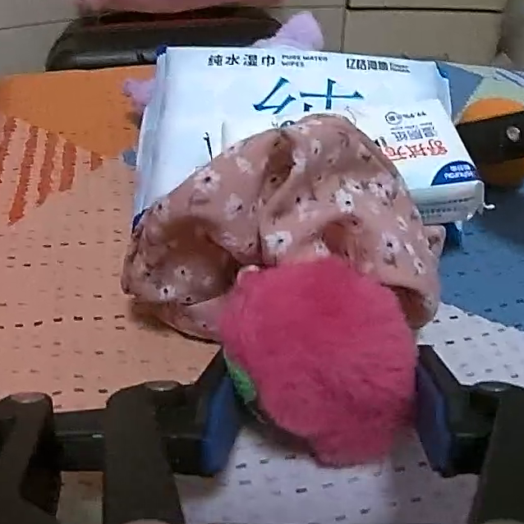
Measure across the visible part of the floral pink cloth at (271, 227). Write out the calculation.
Actual size ≈ 7.7 cm
Edges: (132, 236), (419, 218)
Size in the image = √((419 - 132)² + (236 - 218)²) = 288 px
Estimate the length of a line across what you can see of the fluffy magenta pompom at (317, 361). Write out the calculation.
Actual size ≈ 3.8 cm
Edges: (259, 400), (400, 308)
Size in the image = √((400 - 259)² + (400 - 308)²) = 168 px
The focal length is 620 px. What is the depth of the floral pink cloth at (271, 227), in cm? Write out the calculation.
Distance from the camera = focal length · actual size / size in the image = 620 · 7.7 / 288 = 16.6 cm
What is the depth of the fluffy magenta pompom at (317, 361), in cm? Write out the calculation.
Distance from the camera = focal length · actual size / size in the image = 620 · 3.8 / 168 = 14.0 cm
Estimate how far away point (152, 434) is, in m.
0.088
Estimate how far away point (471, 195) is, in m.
0.192
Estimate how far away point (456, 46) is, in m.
1.164
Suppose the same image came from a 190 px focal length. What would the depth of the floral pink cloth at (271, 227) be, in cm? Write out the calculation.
Distance from the camera = focal length · actual size / size in the image = 190 · 7.7 / 288 = 5.1 cm
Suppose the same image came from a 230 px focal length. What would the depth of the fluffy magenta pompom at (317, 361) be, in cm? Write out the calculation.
Distance from the camera = focal length · actual size / size in the image = 230 · 3.8 / 168 = 5.2 cm
